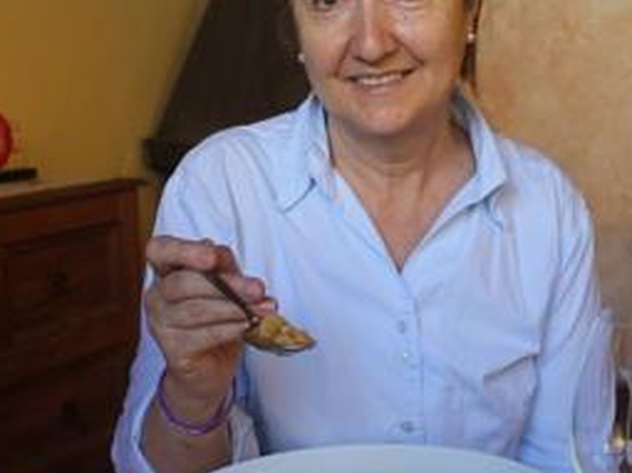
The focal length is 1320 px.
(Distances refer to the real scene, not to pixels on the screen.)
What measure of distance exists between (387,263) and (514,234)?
16cm

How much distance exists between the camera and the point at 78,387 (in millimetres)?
3245

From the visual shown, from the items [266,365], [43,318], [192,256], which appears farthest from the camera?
[43,318]

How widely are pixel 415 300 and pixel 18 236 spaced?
1.65 meters

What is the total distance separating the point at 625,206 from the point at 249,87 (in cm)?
137

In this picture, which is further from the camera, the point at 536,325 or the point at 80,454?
the point at 80,454

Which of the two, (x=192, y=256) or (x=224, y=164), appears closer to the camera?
(x=192, y=256)

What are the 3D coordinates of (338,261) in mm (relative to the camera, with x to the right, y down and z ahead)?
(26, 29, 1539)

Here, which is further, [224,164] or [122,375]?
[122,375]

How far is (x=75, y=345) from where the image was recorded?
3188 mm

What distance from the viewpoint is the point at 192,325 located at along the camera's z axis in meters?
1.16

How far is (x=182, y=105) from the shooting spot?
410cm

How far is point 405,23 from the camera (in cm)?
151

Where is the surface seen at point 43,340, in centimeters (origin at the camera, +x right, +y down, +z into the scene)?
(-63, 24, 307)

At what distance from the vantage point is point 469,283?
1.51 meters

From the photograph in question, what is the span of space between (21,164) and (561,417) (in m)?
2.32

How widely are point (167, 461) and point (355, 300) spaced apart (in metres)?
0.32

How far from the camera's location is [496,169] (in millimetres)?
1559

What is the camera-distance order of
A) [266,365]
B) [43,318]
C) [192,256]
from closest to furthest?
[192,256] < [266,365] < [43,318]

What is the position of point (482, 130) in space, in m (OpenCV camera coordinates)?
(0.21, -0.13, 1.63)

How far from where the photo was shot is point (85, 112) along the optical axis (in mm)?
3833

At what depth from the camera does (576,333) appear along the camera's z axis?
5.01 ft

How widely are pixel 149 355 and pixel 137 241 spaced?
2.13 metres
